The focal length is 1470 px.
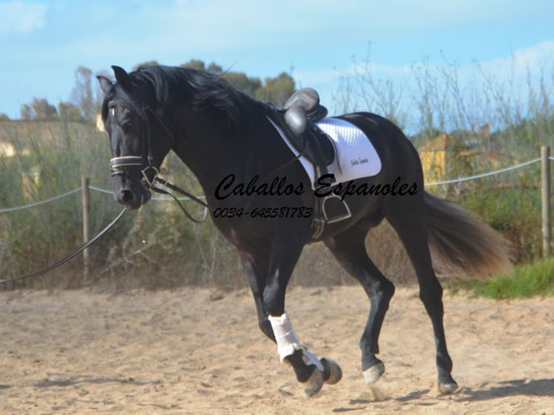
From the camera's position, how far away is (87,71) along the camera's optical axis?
25557mm

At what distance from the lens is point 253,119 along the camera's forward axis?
9007 mm

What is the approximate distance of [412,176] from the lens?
34.9 feet

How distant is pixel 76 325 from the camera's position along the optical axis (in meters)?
15.6

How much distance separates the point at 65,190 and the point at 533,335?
1032 centimetres

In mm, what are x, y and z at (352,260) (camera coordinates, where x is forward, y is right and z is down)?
(10402, 534, 376)

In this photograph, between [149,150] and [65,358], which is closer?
[149,150]

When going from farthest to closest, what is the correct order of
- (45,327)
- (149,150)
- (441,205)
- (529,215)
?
(529,215) > (45,327) > (441,205) > (149,150)

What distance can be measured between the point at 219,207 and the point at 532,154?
39.0 feet

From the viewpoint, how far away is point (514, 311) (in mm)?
14914

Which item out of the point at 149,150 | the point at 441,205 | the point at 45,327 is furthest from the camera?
the point at 45,327

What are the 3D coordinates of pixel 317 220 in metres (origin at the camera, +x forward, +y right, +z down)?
(9.04, 0.25, 0.08)

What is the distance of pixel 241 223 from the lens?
8515mm

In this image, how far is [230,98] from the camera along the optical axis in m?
8.83

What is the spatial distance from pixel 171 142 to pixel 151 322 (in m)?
7.41

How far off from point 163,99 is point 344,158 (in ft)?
5.39

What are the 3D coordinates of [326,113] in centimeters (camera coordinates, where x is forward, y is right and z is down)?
(1013, 34, -65)

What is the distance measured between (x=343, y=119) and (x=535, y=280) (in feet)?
20.9

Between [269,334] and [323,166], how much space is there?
1107 mm

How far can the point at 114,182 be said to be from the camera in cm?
792

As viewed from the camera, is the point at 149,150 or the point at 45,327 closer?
the point at 149,150

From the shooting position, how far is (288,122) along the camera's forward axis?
9.13 m

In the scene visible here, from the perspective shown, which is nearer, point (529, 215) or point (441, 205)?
point (441, 205)
